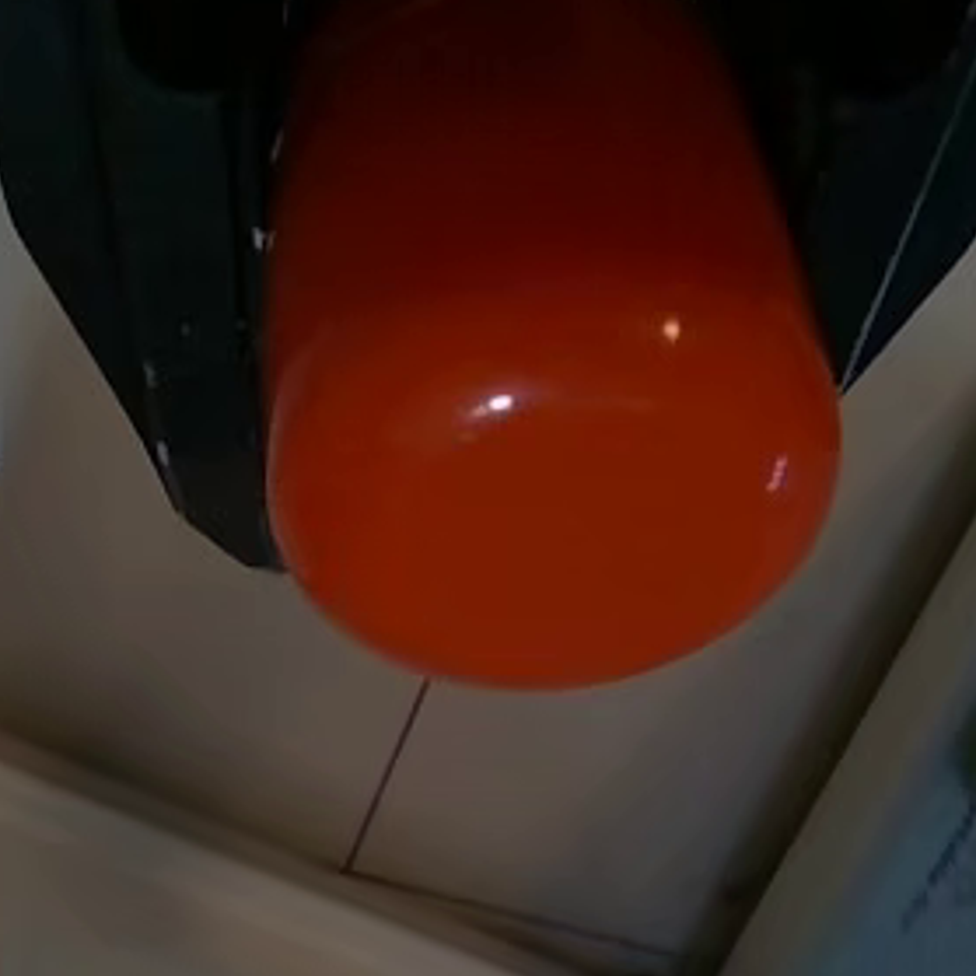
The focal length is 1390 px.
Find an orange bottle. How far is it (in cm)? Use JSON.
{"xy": [547, 330], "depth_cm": 5.8}
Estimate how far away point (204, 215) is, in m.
0.069
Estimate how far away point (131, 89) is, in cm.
6.4
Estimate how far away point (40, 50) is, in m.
0.064
